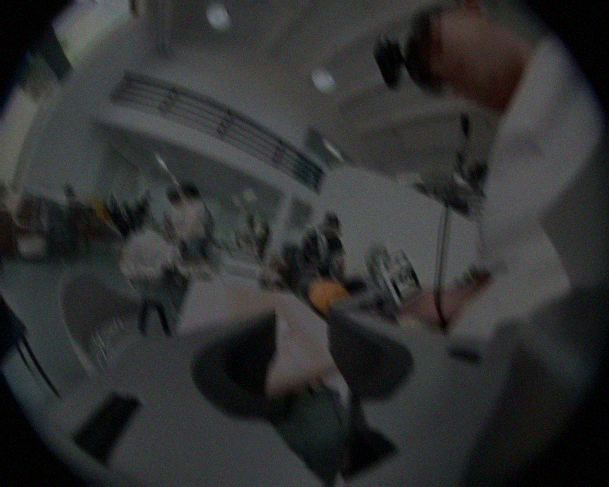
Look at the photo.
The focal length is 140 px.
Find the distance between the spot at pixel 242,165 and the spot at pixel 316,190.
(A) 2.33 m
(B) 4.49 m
A

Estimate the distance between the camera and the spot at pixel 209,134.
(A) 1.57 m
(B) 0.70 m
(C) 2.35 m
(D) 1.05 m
C

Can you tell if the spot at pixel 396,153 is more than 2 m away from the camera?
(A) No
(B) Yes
B

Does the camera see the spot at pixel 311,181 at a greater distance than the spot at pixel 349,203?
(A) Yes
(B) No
A

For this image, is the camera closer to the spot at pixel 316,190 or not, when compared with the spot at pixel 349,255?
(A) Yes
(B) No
B

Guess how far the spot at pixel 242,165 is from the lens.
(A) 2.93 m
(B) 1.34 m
A

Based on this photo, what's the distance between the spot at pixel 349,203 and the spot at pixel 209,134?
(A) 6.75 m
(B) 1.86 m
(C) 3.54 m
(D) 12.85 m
C

